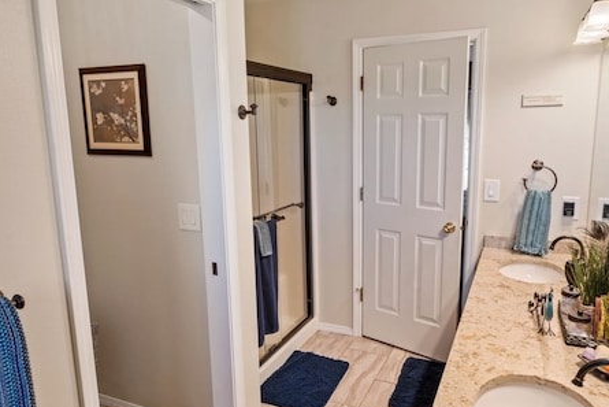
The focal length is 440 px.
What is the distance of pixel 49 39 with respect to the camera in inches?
42.6

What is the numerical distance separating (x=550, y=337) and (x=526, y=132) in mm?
1371

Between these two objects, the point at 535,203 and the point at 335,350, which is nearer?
the point at 535,203

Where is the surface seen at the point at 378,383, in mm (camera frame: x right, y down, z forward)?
(460, 1110, 2704)

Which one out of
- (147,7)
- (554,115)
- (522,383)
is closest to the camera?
(522,383)

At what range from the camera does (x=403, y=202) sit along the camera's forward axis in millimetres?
2912

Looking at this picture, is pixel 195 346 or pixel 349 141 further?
pixel 349 141

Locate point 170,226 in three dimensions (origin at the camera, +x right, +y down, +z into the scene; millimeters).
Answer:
(-642, 112, 2155)

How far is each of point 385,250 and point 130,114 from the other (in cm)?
182

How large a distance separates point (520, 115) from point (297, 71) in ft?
4.68

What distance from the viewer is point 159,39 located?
2007 millimetres

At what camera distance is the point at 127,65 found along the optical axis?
2.10 metres

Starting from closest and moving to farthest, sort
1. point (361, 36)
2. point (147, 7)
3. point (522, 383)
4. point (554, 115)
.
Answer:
point (522, 383) < point (147, 7) < point (554, 115) < point (361, 36)

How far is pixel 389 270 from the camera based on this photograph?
3.06 meters

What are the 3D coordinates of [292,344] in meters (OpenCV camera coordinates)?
(-0.08, 0.99, 3.09)

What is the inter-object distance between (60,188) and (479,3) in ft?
7.93

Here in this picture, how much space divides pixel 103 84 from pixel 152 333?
1276mm

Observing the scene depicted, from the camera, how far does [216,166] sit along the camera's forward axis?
1.84 meters

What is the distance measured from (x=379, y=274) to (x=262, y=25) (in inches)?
77.8

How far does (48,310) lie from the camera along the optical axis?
3.78ft

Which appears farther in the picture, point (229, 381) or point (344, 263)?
point (344, 263)

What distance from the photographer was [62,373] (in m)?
1.19

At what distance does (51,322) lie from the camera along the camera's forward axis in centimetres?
116
